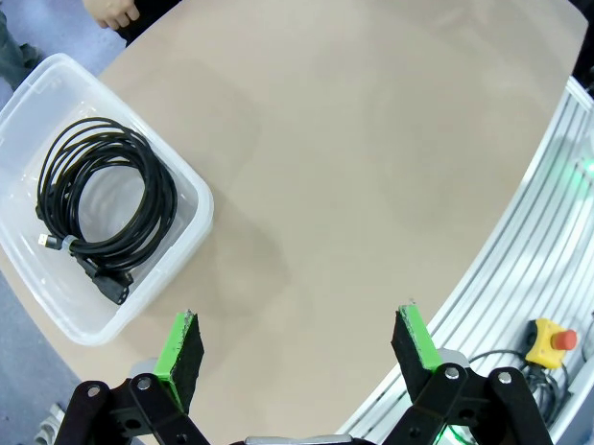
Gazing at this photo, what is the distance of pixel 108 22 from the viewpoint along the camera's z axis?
22.02 inches

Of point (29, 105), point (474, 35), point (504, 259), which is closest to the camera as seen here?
point (29, 105)

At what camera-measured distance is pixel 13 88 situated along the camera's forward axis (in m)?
1.407

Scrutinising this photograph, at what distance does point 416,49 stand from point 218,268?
430 millimetres

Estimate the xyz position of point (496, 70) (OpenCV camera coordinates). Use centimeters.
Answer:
(32.7, -25.2, 46.6)

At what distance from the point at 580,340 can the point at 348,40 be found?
0.754m

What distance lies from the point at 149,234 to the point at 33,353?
1502 millimetres

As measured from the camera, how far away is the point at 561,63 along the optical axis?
1.568 feet

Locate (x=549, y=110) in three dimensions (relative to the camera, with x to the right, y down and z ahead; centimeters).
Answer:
(42.7, -19.3, 45.7)

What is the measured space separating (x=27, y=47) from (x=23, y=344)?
5.406 ft

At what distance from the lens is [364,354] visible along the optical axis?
0.394 metres

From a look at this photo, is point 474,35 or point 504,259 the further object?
point 504,259

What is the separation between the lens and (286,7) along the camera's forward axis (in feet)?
1.562

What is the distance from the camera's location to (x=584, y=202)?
0.587 m

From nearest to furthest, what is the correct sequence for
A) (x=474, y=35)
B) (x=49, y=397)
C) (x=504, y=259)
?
(x=474, y=35) → (x=504, y=259) → (x=49, y=397)

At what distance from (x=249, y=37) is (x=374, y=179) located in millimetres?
280

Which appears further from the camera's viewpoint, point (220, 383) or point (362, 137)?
point (362, 137)

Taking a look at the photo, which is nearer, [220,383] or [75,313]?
[75,313]

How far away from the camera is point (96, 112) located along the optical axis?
1.413 ft

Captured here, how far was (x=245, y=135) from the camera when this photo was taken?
438mm

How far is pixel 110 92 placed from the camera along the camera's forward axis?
0.327 meters

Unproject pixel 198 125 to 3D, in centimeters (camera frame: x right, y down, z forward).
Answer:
(-13.2, -13.1, 44.0)

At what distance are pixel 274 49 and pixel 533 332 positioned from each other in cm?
65.6
